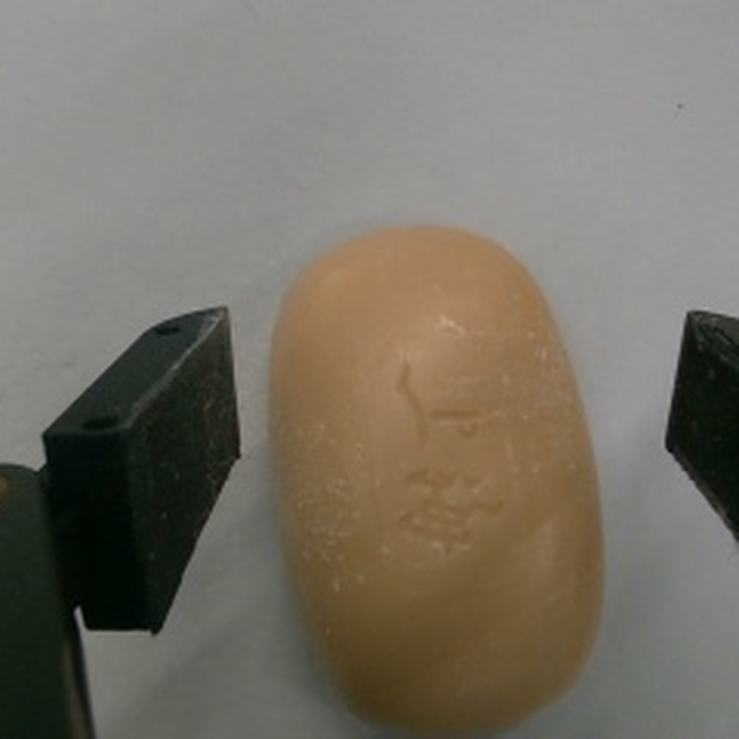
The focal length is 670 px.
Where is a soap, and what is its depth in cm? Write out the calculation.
Location: (432, 454)
Opposite edges: (277, 497), (593, 464)
Span in pixels = sqrt((593 - 277)**2 + (497 - 464)**2) = 318 px
Actual span ~ 5.0 cm
Distance = focal length * actual span / span in pixels = 670 * 5.0 / 318 = 10.5 cm
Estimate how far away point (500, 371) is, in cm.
10.2
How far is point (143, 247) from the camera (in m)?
0.14
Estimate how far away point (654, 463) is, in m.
0.14
